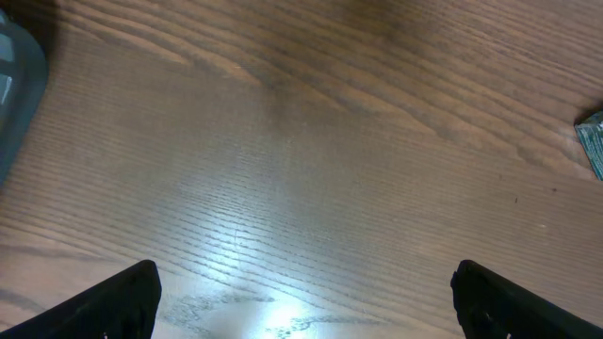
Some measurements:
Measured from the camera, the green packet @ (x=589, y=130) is 27.9 cm away.
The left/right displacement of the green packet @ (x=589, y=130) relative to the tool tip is 26.4 cm right.
